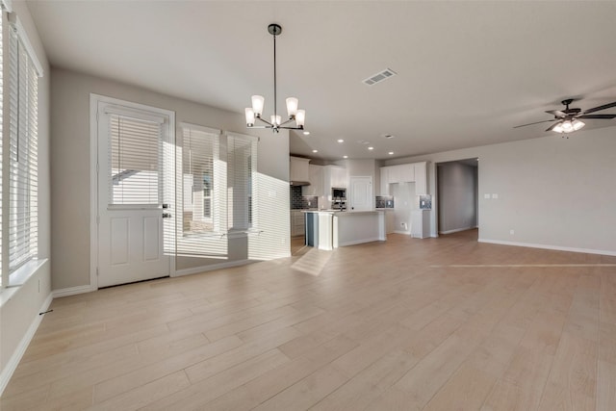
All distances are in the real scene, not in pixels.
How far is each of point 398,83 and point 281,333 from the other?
3.40 m

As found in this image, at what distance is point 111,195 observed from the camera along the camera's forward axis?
134 inches

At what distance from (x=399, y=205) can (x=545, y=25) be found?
289 inches

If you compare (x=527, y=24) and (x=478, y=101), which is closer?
(x=527, y=24)

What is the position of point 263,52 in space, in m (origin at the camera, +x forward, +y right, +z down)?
(2.70, -0.48, -1.65)

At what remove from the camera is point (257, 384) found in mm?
1591

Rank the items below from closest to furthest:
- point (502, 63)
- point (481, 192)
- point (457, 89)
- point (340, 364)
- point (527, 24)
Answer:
point (340, 364) → point (527, 24) → point (502, 63) → point (457, 89) → point (481, 192)

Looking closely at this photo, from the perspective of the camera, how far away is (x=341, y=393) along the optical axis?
1.51 metres

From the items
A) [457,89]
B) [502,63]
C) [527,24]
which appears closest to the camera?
[527,24]

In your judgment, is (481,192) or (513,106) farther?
(481,192)

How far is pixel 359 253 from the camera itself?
5.56 metres

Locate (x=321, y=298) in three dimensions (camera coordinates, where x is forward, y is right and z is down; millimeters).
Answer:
(2992, 167, 1116)

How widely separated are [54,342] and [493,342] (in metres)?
3.64

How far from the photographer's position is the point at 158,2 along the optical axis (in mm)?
2061

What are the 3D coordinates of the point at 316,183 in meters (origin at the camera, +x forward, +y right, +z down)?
(9.07, 0.30, -0.80)

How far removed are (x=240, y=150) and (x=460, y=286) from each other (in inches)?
161

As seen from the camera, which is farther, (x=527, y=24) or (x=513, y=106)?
(x=513, y=106)

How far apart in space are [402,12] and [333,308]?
2.88 metres

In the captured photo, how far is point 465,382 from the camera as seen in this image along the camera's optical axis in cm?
160

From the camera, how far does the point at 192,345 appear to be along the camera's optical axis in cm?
204

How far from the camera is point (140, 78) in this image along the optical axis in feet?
11.0

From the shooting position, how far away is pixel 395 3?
2.05m

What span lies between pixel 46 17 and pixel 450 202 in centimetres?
1052
